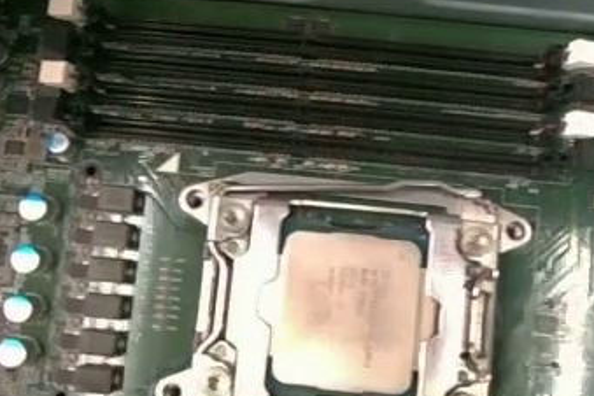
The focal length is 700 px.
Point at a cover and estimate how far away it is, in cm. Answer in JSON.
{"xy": [461, 304], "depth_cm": 19.4}
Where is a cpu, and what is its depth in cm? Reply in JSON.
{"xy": [339, 304], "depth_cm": 19.3}
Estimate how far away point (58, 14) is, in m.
0.194
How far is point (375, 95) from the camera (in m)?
0.208
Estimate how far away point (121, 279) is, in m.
0.196
